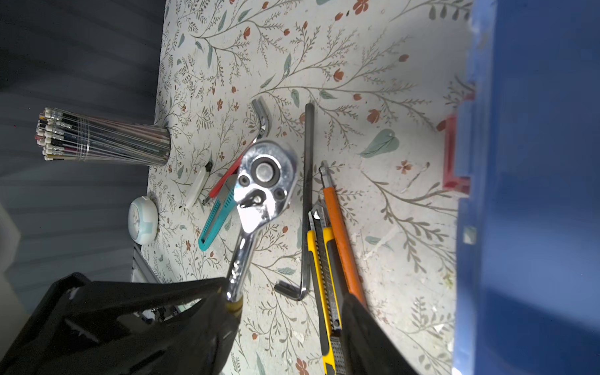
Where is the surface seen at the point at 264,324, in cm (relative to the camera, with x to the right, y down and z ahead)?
(-4.6, 16.2, 28.6)

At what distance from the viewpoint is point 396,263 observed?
0.19 meters

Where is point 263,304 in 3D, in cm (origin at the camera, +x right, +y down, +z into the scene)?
(-4.8, 14.0, 28.7)

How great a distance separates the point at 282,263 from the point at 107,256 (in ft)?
1.91

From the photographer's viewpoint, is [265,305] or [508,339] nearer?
[508,339]

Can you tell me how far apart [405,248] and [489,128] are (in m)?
0.11

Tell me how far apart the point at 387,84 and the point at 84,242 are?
722 mm

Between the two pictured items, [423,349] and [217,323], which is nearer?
[217,323]

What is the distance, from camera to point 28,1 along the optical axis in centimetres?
35.9

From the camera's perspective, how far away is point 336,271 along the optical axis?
0.21 m

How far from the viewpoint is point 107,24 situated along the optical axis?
0.45 m

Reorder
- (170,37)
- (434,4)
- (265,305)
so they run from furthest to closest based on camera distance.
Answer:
(170,37) > (265,305) > (434,4)

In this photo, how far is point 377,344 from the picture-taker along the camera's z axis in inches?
2.76

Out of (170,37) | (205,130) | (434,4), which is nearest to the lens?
(434,4)

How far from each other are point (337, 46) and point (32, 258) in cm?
72.7

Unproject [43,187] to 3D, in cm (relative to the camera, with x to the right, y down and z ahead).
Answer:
(-55.3, -0.1, 43.7)

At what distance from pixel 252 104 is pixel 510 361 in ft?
1.02

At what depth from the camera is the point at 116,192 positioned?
1.780ft

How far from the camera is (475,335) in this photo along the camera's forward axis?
4.08 inches

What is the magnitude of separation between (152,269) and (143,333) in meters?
0.52

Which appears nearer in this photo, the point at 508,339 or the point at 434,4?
the point at 508,339

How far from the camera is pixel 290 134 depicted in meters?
0.26

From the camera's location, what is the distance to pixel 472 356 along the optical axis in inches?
4.08
